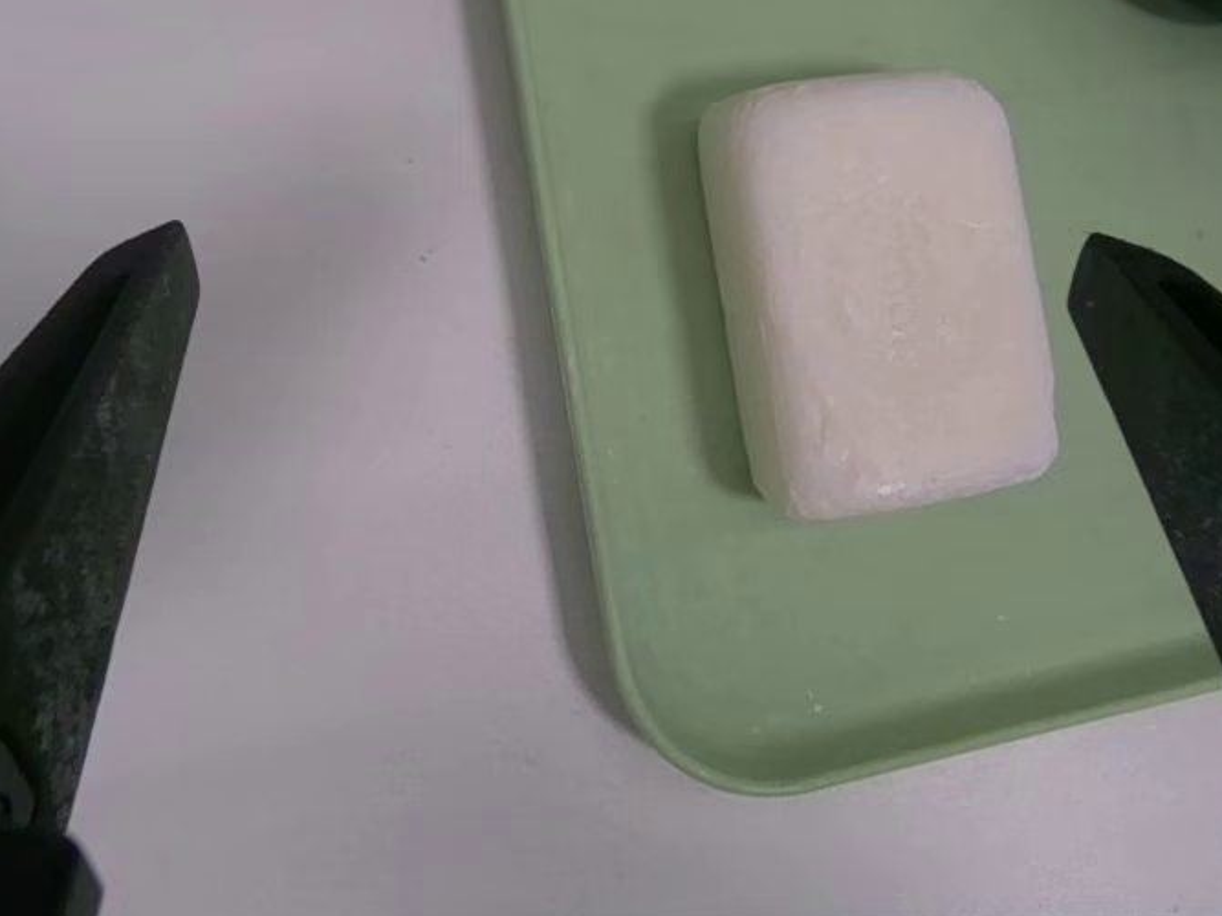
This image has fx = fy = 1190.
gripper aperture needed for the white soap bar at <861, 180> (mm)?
62 millimetres
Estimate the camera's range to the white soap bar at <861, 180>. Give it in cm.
23 centimetres
